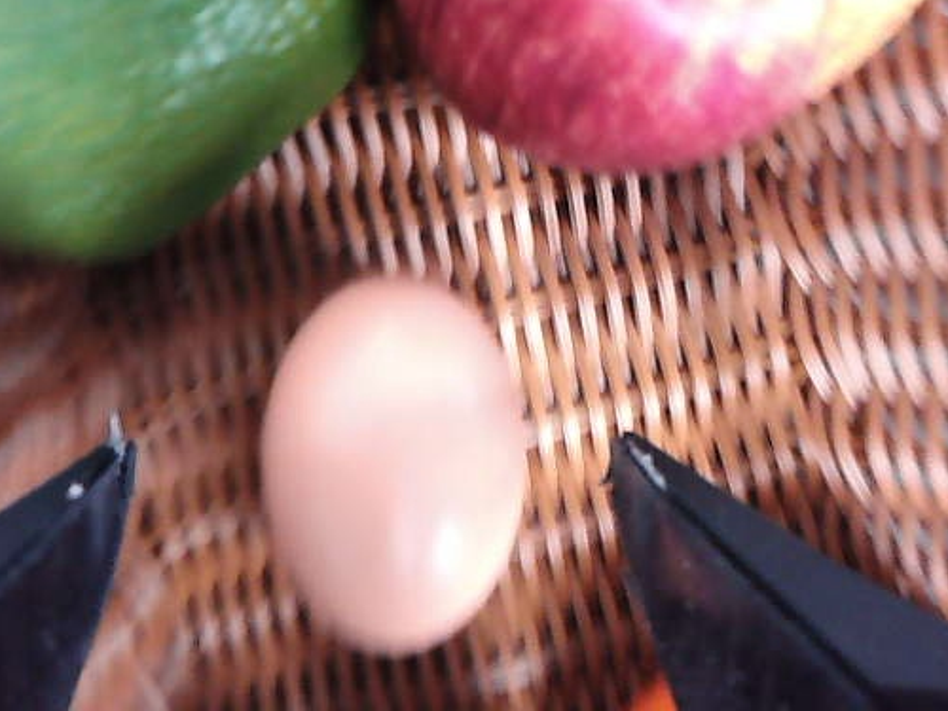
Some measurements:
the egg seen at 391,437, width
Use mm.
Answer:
41
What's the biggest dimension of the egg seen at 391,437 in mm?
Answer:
58
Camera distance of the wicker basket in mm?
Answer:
164
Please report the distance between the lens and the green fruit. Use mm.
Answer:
106
